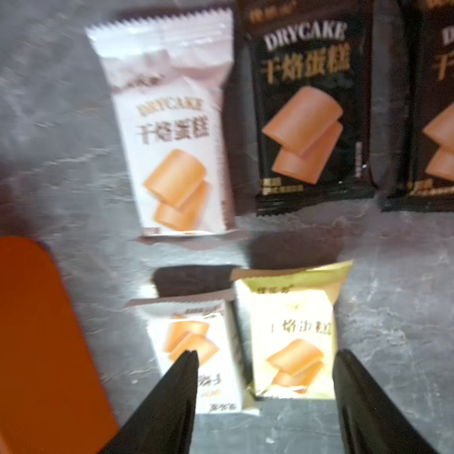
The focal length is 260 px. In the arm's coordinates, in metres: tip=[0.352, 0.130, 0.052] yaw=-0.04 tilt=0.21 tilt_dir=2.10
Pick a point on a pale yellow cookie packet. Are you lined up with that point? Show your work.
Pale yellow cookie packet: pixel (291, 333)
Going straight down, the gripper lands at: (271, 316)
Offset right in the image ≈ 0.010 m
Offset up in the image ≈ -0.009 m
Image right, in the arm's axes = (cos(yaw), sin(yaw)) = (cos(-0.04), sin(-0.04)) = (0.999, -0.040)
Image up, in the arm's axes = (-sin(yaw), cos(yaw)) = (0.040, 0.999)
Move = offset right × image right + offset up × image up = 0.010 × (0.999, -0.040) + (-0.009) × (0.040, 0.999) = (0.010, -0.009) m
Target = tip + move = (0.352, 0.130) + (0.010, -0.009) = (0.362, 0.121) m
Distance to move = √(0.010² + (-0.009)²) = 0.013 m
Lined up (within 0.02 m)? 0.013 < 0.02, so yes
